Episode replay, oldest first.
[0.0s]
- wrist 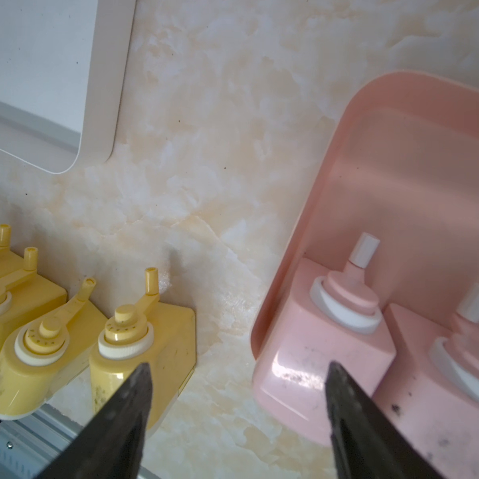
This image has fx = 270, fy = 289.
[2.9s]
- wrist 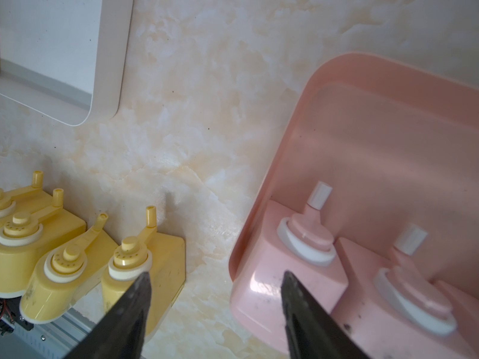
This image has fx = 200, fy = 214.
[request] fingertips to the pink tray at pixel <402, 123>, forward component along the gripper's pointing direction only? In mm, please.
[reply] Along where the gripper points, the separation between its tips and the pink tray at pixel <402, 123> is 88 millimeters.
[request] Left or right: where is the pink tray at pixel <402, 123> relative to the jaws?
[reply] For alignment with the pink tray at pixel <402, 123>, the direction of travel is right.
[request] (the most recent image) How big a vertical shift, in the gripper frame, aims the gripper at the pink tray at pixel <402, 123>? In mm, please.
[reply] Seen from the wrist camera, the pink tray at pixel <402, 123> sits off the gripper axis vertically, at 51 millimeters up.
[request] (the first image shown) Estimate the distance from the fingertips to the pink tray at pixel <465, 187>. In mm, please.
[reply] The gap from the gripper tips to the pink tray at pixel <465, 187> is around 170 millimeters.
